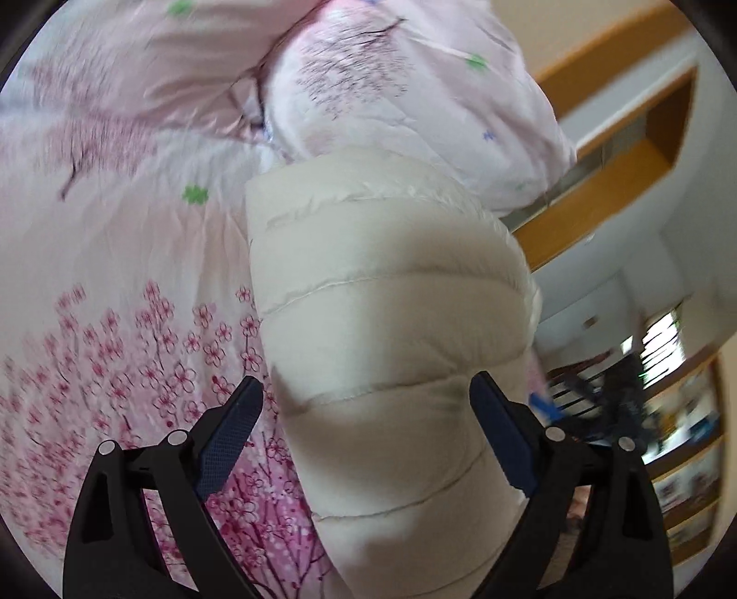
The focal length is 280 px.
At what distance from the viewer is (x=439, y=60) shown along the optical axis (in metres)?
0.216

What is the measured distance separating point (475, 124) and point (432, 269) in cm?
28.7

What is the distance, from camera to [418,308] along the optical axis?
11.5cm

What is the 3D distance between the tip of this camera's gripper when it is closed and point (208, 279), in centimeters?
11.6

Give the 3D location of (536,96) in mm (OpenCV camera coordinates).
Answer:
(217, -259, 245)

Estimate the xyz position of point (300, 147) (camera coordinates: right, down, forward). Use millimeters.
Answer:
(-75, -168, 278)

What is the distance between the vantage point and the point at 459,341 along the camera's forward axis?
4.54 inches

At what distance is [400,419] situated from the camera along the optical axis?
0.099 m

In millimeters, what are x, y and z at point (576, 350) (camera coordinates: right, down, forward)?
(3119, 783, 3348)

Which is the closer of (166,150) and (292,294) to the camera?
(292,294)

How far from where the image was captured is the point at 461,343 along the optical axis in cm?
11.5

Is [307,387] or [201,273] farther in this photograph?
[201,273]

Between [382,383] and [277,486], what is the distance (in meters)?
0.091

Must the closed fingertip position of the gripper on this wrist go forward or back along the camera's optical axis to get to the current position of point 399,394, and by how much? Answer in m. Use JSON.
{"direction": "back", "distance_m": 0.028}

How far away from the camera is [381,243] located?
12.3 centimetres

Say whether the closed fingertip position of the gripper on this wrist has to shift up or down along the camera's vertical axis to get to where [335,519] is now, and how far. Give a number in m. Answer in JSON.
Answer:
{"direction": "down", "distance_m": 0.056}

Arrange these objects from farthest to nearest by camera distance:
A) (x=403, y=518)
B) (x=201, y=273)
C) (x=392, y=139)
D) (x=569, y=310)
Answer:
(x=569, y=310), (x=392, y=139), (x=201, y=273), (x=403, y=518)

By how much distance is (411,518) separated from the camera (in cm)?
8.3

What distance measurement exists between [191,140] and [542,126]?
1.380 feet

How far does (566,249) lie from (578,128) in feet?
3.557

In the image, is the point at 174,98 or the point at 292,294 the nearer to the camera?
the point at 292,294

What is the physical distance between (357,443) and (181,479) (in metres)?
0.065

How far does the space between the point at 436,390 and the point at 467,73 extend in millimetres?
316

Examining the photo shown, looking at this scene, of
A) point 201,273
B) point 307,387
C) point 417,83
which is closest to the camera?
point 307,387

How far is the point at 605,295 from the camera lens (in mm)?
2999

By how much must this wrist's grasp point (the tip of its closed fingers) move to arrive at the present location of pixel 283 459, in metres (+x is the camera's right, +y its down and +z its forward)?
(-0.047, 0.056, 0.006)

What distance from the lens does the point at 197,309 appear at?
0.481 feet
